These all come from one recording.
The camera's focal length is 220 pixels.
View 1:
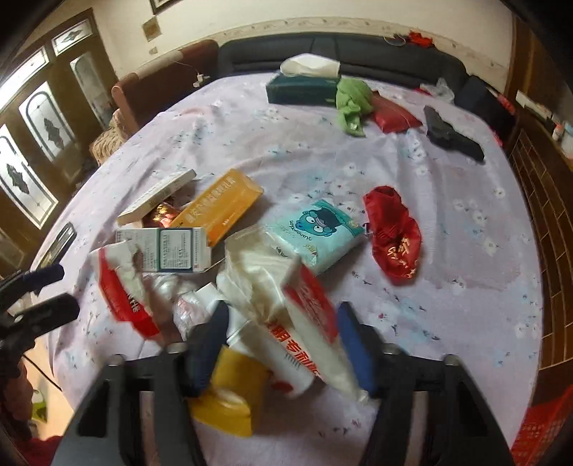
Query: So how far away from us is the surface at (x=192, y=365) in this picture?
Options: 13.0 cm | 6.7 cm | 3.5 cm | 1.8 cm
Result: 6.7 cm
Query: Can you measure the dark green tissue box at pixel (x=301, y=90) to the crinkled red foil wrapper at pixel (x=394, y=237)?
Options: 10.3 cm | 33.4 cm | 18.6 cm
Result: 33.4 cm
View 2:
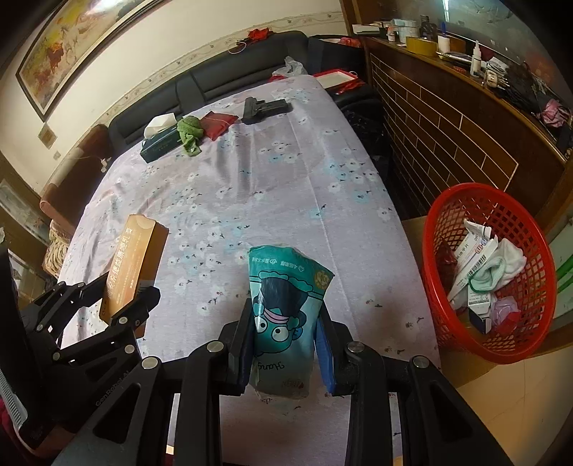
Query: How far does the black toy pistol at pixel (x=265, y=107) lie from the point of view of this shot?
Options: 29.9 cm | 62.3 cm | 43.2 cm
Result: 43.2 cm
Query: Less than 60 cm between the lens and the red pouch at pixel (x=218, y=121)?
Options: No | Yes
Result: Yes
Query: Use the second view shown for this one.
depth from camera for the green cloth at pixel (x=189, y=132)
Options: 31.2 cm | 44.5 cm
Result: 44.5 cm
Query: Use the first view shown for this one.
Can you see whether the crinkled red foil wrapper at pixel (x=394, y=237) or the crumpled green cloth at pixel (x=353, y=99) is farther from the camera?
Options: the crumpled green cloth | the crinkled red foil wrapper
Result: the crumpled green cloth
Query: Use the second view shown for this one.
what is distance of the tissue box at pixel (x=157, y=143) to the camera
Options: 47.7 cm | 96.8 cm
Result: 47.7 cm
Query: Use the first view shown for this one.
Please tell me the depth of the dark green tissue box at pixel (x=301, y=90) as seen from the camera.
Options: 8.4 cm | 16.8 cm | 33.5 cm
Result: 33.5 cm
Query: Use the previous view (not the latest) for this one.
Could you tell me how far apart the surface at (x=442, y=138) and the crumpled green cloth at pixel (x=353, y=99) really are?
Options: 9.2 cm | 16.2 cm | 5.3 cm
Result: 16.2 cm
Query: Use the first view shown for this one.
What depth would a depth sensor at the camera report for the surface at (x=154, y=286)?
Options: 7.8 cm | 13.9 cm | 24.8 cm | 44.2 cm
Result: 13.9 cm
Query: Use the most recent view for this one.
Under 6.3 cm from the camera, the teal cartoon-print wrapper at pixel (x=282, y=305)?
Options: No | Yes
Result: No
